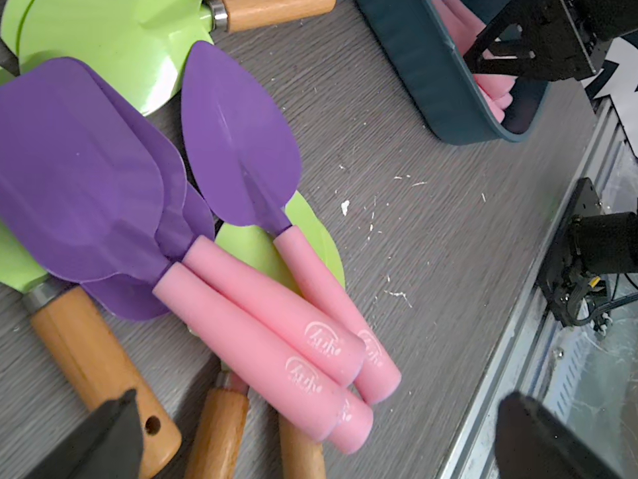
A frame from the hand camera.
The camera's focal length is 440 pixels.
What side-to-side motion aligns the claw with the yellow handle located at (94, 361)? 8.7 centimeters to the left.
How far does the TCP still need to travel forward to reach the level of the yellow handle located at (94, 361)? 6.5 centimeters.
